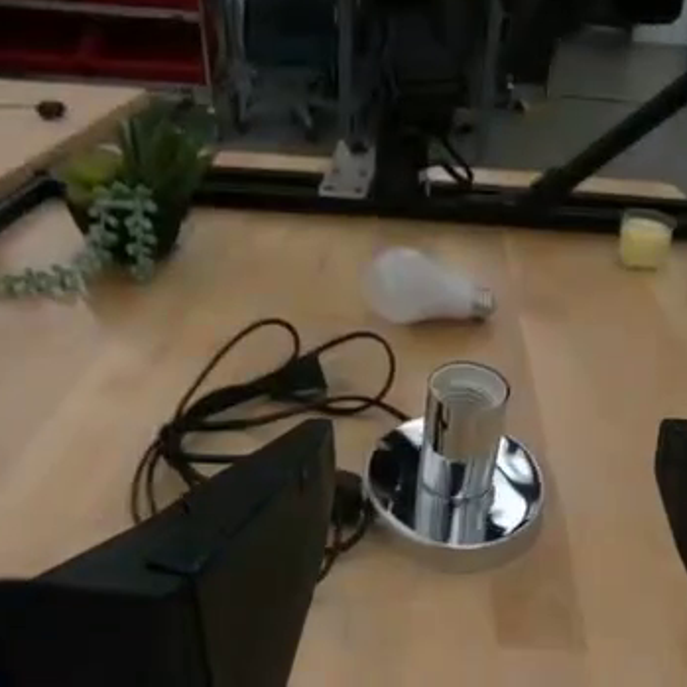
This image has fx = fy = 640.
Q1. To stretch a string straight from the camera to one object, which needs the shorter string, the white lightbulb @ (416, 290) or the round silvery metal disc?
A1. the round silvery metal disc

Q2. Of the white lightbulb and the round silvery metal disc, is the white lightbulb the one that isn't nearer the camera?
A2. yes

